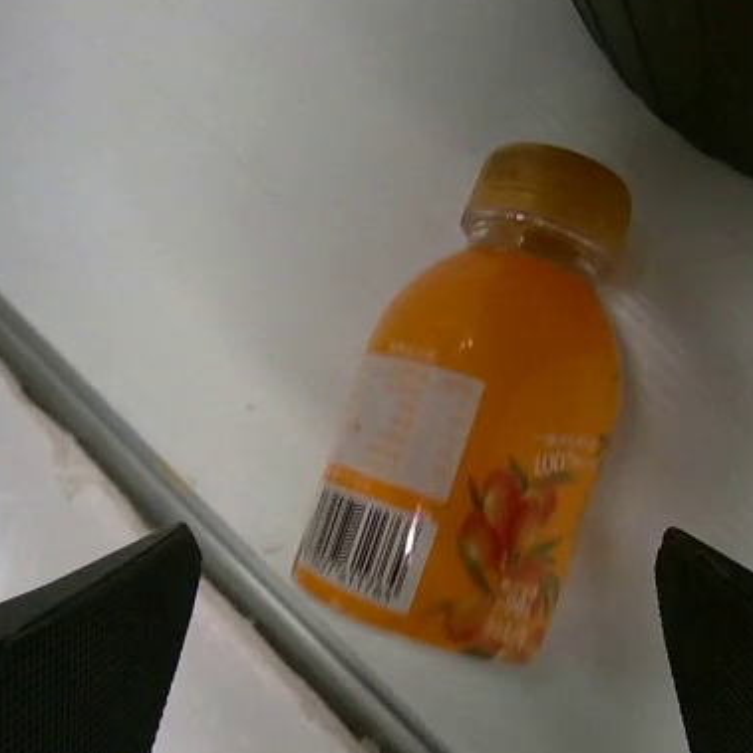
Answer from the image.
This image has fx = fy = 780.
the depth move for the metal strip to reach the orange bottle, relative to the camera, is closer
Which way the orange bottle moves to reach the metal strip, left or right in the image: left.
